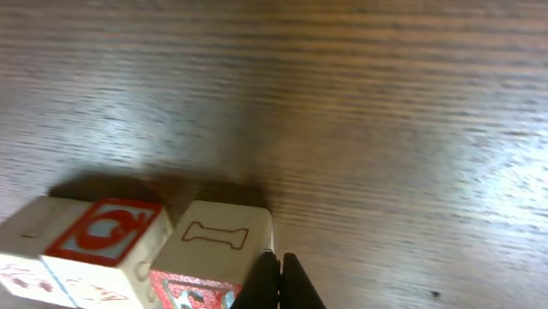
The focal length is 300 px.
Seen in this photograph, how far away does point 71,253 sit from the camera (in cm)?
9.8

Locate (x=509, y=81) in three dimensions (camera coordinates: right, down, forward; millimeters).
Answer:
(53, -16, 67)

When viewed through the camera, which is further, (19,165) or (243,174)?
(19,165)

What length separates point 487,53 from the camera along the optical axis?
0.065 meters

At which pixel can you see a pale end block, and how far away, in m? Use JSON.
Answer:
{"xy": [23, 242], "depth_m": 0.106}

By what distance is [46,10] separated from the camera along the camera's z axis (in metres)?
0.084

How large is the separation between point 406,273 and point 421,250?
13 mm

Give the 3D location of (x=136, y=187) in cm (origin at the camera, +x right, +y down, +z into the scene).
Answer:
(-5.3, 1.3, 11.4)

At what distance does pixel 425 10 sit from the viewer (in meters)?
0.063

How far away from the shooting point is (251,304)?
0.201 feet

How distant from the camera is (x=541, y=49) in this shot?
0.204 feet

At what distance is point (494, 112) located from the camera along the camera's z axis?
0.071m

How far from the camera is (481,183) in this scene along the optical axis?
0.081m

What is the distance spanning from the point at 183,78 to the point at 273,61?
0.027 m

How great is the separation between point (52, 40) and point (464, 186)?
0.127 metres

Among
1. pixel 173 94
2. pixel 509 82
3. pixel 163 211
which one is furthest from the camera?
pixel 163 211

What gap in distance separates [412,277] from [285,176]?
2.40 inches

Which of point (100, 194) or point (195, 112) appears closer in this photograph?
point (195, 112)
